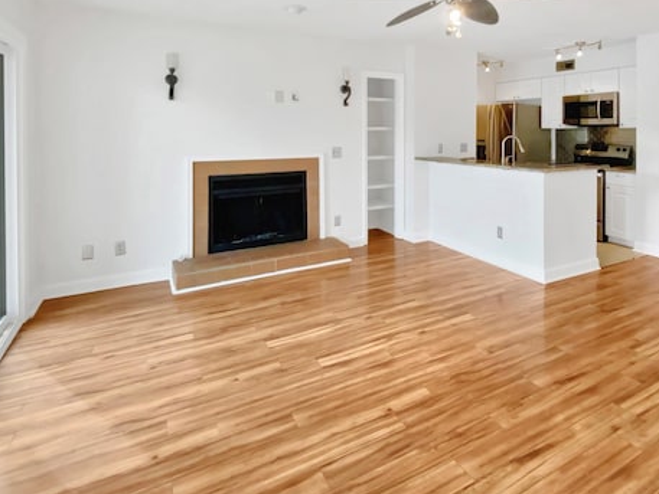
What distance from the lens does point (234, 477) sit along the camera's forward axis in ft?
6.40

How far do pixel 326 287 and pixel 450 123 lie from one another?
301cm

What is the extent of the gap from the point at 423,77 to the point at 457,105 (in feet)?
2.13

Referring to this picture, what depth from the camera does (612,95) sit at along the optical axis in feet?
17.8

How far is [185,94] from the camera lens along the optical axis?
4.52 meters

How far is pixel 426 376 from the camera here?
264 cm

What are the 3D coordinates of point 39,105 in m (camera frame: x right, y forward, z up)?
(-2.42, 4.00, 1.20)

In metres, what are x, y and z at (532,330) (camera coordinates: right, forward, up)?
(1.46, 3.15, -0.59)

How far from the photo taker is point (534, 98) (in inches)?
259

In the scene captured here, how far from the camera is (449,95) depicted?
5.73 metres

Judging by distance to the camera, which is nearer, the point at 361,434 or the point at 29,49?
the point at 361,434

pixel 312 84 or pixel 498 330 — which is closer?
pixel 498 330

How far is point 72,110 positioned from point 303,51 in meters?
2.33

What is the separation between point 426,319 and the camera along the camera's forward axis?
3.45m

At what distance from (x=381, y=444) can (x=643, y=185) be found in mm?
4630

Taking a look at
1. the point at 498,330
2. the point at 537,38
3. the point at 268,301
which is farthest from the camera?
the point at 537,38

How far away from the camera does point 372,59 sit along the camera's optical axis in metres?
5.31

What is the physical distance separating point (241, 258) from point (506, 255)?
270 cm

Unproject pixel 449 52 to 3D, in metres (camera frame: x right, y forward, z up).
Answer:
(1.55, 5.61, 2.51)

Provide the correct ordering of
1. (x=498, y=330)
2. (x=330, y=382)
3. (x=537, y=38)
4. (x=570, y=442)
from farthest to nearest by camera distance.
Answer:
(x=537, y=38) → (x=498, y=330) → (x=330, y=382) → (x=570, y=442)

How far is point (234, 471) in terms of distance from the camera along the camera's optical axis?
198 centimetres

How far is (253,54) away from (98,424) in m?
3.74

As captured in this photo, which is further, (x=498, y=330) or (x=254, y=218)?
(x=254, y=218)
